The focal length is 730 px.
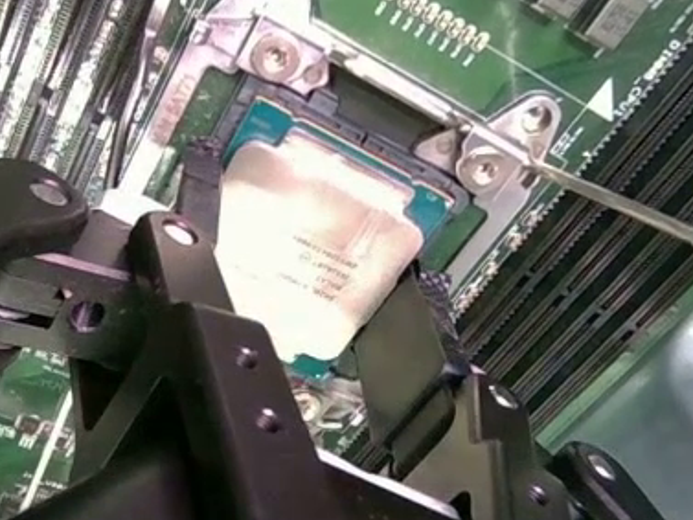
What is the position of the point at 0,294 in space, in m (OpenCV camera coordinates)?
(-0.047, 0.005, 0.095)

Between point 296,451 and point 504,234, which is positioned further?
point 504,234

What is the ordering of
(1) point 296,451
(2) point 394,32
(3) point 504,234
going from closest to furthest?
(1) point 296,451 → (2) point 394,32 → (3) point 504,234

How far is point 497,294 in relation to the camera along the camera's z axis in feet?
0.551

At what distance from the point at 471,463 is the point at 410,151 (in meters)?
0.068

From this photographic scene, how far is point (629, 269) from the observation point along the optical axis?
0.168 meters

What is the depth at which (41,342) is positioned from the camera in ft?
0.334

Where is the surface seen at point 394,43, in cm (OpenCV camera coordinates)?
(0.8, -4.0, 13.8)

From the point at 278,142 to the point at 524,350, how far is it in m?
0.080

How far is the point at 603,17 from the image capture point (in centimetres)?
13.3

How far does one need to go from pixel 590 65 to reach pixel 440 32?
1.18 inches

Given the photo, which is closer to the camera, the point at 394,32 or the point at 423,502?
the point at 423,502

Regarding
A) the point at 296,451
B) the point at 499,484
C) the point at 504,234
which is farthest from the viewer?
the point at 504,234

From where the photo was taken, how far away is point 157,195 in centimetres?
14.6

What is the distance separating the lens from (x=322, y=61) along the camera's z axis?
135 millimetres

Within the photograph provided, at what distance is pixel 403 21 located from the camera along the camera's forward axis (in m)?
0.136

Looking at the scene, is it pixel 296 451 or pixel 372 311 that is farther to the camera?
pixel 372 311

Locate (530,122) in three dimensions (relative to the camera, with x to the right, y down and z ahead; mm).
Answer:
(35, -27, 149)

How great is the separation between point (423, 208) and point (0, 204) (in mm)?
84

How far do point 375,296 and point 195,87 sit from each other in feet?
0.180

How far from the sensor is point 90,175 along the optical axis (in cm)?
14.2

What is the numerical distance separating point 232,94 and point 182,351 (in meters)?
0.069

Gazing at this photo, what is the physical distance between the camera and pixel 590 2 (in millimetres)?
133
